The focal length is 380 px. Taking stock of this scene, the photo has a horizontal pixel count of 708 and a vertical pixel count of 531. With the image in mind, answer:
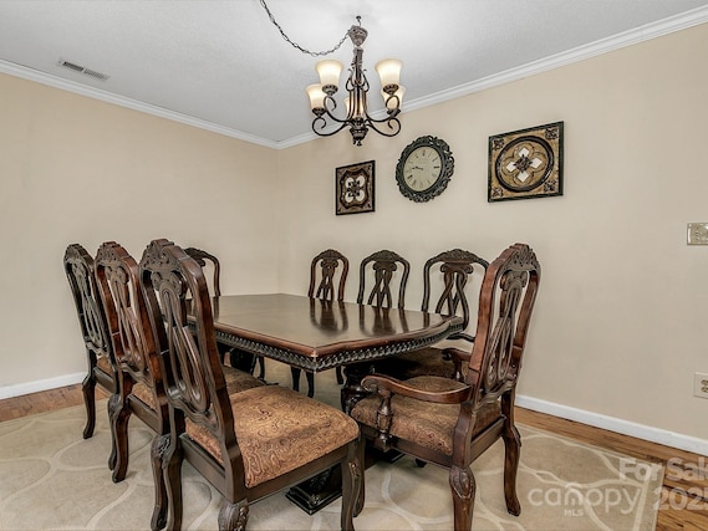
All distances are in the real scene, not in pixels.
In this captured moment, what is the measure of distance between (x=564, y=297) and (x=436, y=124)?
1.69m

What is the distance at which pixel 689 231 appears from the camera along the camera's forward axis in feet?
7.03

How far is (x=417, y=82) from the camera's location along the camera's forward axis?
2955mm

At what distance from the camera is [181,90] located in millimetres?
3131

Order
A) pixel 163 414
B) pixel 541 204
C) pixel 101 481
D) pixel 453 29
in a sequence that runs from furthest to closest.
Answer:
1. pixel 541 204
2. pixel 453 29
3. pixel 101 481
4. pixel 163 414

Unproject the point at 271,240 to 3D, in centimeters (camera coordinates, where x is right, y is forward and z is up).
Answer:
(-98, 456, 30)

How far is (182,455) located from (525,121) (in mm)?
2860

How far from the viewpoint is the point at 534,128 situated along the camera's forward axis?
2.69m

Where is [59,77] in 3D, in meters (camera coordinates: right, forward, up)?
(-2.27, 2.91, 1.44)

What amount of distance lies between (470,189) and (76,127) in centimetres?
320

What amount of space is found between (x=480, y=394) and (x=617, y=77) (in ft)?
7.52

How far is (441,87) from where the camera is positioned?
10.0ft

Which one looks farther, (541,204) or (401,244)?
(401,244)

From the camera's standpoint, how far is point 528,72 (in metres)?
2.71

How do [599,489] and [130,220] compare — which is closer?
[599,489]

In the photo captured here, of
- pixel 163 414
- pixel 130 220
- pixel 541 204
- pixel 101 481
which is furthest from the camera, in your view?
pixel 130 220

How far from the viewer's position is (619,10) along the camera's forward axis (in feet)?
6.90

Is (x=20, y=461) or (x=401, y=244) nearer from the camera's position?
(x=20, y=461)

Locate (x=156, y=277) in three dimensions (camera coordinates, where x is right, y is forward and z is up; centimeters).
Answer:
(-61, 118, -4)

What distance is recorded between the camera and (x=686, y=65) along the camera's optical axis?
2163 millimetres

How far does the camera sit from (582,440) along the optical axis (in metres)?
2.22

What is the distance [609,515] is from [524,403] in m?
1.21

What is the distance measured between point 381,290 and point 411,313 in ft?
3.07
